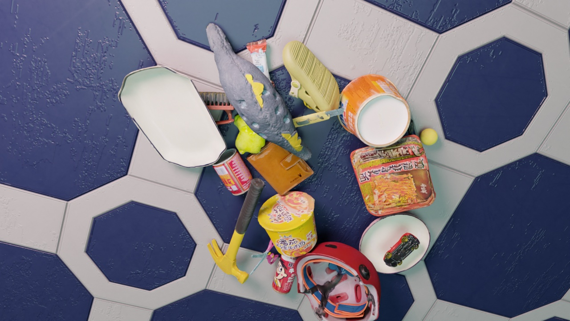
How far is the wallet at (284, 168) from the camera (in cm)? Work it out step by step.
Edges: (263, 147), (298, 184)
Actual size ≈ 12.2 cm
Apparent size = √((298 - 263)² + (184 - 147)²) = 51 px
Focal length ≈ 410 px
Distance from the camera = focal length × actual size / apparent size = 410 × 12.2 / 51 = 98.1 cm
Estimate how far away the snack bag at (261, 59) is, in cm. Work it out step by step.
Edges: (264, 39), (272, 85)
Actual size ≈ 10.0 cm
Apparent size = √((272 - 264)² + (85 - 39)²) = 47 px
Distance from the camera = focal length × actual size / apparent size = 410 × 10.0 / 47 = 87.2 cm
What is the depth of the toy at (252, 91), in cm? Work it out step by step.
Edges: (209, 23), (305, 160)
Actual size ≈ 34.2 cm
Apparent size = √((305 - 209)² + (160 - 23)²) = 167 px
Distance from the camera = focal length × actual size / apparent size = 410 × 34.2 / 167 = 84.0 cm
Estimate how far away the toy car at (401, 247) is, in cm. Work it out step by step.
Edges: (386, 265), (415, 236)
Actual size ≈ 10.5 cm
Apparent size = √((415 - 386)² + (265 - 236)²) = 41 px
Distance from the camera = focal length × actual size / apparent size = 410 × 10.5 / 41 = 105.0 cm
